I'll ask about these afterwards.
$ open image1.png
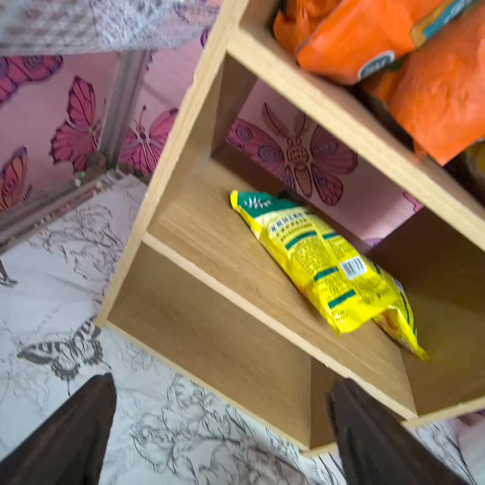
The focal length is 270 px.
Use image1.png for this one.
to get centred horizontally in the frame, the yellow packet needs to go left.
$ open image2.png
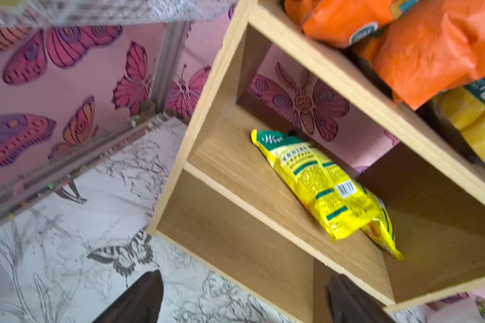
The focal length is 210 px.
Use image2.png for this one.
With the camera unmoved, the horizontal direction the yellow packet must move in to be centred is left.
